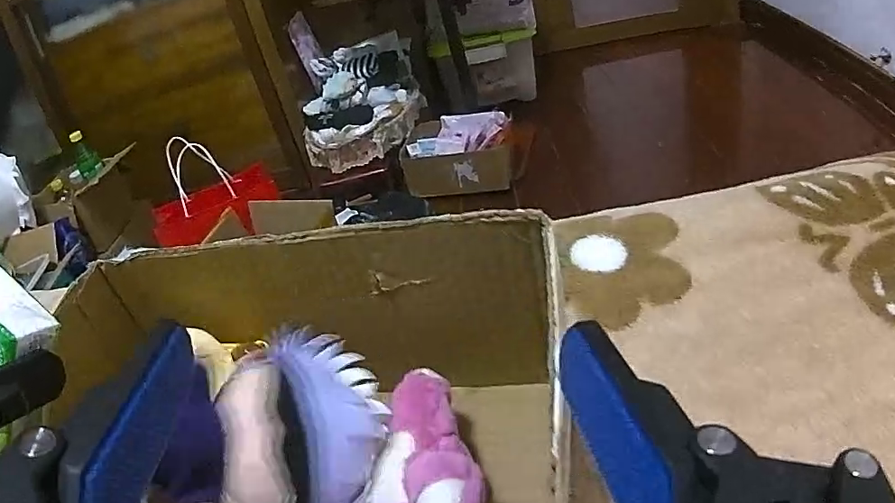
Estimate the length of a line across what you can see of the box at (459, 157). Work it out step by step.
Actual size: about 24.1 cm
Edge pixels: (400, 160), (512, 156)
Apparent size = sqrt((512 - 400)^2 + (160 - 156)^2) = 112 px
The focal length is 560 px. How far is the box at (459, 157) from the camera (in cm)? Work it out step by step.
Depth = focal length * actual size / apparent size = 560 * 24.1 / 112 = 120.5 cm
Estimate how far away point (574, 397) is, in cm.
10.6
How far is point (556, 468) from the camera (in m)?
0.118
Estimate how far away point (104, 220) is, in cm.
114.1
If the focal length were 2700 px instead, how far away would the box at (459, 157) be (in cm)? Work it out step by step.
Depth = focal length * actual size / apparent size = 2700 * 24.1 / 112 = 581.0 cm
